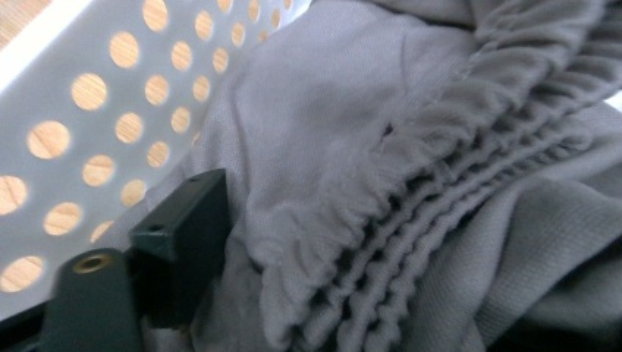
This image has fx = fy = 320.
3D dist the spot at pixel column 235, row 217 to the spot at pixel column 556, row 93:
0.083 m
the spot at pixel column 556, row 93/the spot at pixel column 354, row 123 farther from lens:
the spot at pixel column 354, row 123
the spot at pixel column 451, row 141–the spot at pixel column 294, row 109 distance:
0.047 m
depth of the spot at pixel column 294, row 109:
0.095 m
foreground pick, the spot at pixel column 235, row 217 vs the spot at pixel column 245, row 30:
the spot at pixel column 235, row 217
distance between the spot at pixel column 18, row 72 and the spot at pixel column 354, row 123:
0.074 m
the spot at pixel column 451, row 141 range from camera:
0.064 m
